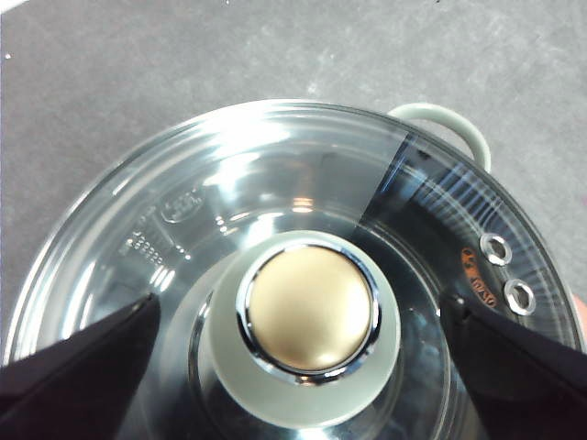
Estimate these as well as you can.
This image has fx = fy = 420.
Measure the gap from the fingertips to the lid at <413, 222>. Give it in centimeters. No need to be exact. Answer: 13 centimeters
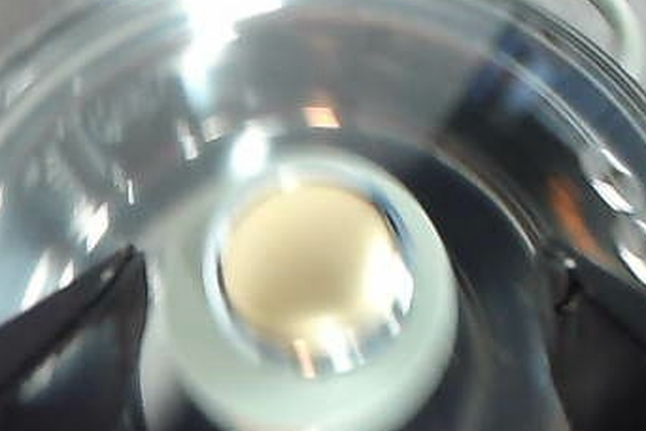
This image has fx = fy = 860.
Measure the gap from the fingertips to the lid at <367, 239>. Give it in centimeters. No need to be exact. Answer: 5 centimeters
